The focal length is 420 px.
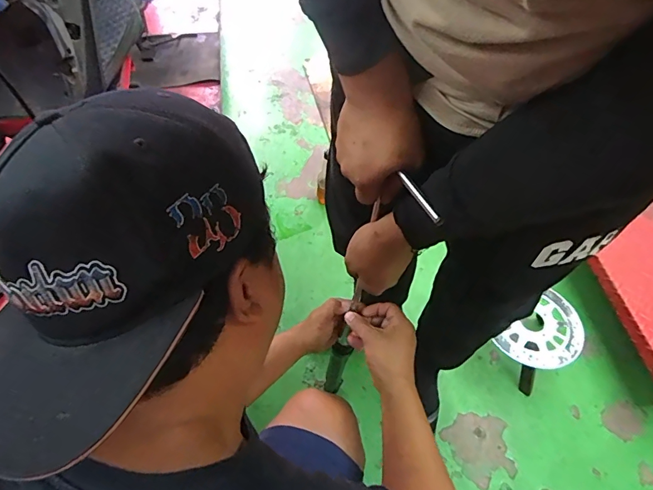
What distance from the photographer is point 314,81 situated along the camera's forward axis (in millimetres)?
1702

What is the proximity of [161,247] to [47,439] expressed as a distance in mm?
118

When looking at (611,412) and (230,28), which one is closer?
(611,412)

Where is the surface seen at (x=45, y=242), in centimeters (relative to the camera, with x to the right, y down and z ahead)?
(-15.2, -0.1, 22.2)

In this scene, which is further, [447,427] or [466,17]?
[447,427]

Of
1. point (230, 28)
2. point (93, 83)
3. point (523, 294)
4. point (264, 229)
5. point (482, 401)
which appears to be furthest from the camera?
point (230, 28)

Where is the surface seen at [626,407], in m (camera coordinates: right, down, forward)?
(0.694, 0.377, 1.026)

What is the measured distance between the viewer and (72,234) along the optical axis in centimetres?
22.0

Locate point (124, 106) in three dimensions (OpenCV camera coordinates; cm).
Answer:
(-12.8, -8.8, 26.2)

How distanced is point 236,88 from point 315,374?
3.723 ft

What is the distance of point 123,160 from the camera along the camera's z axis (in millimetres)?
229

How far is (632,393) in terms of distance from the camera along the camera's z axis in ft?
3.425

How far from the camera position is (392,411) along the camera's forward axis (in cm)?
56.3

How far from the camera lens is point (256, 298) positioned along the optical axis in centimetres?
31.7

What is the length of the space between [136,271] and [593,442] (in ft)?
3.662

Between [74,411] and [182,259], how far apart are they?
10.2 centimetres

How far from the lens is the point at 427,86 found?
40.7cm

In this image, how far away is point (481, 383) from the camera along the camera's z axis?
1030 millimetres

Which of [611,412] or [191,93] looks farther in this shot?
[191,93]

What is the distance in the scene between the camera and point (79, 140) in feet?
0.764

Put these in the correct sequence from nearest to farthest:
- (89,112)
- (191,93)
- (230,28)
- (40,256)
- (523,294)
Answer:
(40,256) < (89,112) < (523,294) < (191,93) < (230,28)

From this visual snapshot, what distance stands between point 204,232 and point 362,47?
0.704ft

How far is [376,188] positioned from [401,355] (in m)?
0.262
